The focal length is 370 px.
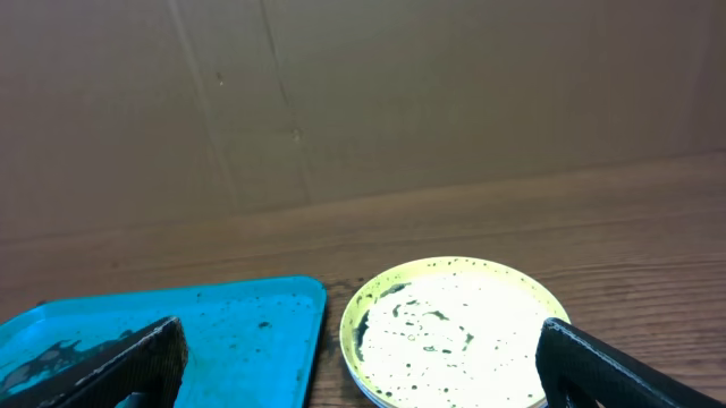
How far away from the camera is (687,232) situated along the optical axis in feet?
1.289

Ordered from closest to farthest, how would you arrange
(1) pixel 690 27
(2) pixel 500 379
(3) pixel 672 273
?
1. (2) pixel 500 379
2. (3) pixel 672 273
3. (1) pixel 690 27

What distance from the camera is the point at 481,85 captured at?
1.782 ft

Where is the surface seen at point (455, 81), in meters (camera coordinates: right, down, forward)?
(0.142, -0.180, 0.545)

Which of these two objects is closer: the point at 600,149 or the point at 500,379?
the point at 500,379

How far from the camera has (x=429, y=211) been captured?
549mm

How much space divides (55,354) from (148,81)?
1.357ft

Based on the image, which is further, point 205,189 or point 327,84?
point 205,189

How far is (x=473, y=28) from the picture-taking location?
51.4 cm

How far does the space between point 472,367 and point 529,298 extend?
0.091 metres

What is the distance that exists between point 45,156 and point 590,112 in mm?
936

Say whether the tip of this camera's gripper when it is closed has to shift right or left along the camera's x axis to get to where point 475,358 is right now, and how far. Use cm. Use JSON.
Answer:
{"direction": "right", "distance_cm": 9.1}

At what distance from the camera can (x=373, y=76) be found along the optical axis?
1.821ft

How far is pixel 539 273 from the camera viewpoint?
0.379 metres

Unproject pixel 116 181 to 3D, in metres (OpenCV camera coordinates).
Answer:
(-0.455, -0.038, 0.682)

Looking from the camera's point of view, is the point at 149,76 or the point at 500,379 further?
the point at 149,76

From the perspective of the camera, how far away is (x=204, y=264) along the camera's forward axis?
52.6 centimetres

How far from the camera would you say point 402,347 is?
1.012 feet

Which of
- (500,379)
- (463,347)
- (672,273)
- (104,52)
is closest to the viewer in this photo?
(500,379)

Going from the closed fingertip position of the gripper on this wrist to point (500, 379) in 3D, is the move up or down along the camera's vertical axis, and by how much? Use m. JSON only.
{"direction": "down", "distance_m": 0.094}

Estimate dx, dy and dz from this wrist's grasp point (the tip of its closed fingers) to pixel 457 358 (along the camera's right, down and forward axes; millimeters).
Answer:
(77, 88, 194)

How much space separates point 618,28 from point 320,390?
58.0 cm

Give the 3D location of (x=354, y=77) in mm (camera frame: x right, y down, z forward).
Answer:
(-8, -190, 558)

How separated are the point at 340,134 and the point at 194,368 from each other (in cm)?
39.0

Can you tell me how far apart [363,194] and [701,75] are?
511 mm

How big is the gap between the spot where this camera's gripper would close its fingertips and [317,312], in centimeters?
29.9

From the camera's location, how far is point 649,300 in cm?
32.1
